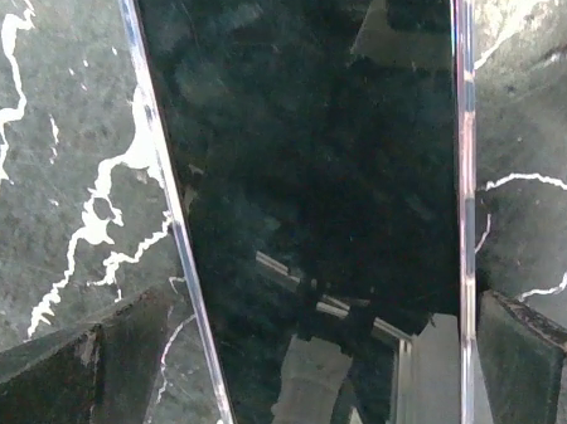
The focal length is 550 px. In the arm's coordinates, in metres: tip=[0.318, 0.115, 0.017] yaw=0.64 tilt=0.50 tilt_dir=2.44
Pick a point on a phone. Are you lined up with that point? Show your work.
Phone: at (300, 34)
Spot straight below the gripper: (318, 299)
Offset right in the image ≈ -0.003 m
Offset up in the image ≈ 0.068 m
Image right, in the arm's axes = (cos(yaw), sin(yaw)) = (cos(0.64), sin(0.64)) = (0.802, 0.597)
Image up, in the arm's axes = (-sin(yaw), cos(yaw)) = (-0.597, 0.802)
Move = offset right × image right + offset up × image up = -0.003 × (0.802, 0.597) + 0.068 × (-0.597, 0.802) = (-0.043, 0.053) m
Target = tip + move = (0.318, 0.115) + (-0.043, 0.053) = (0.275, 0.168) m
Distance to move = √((-0.043)² + 0.053²) = 0.068 m
Lined up (within 0.02 m)? 0.068 ≥ 0.02, so no
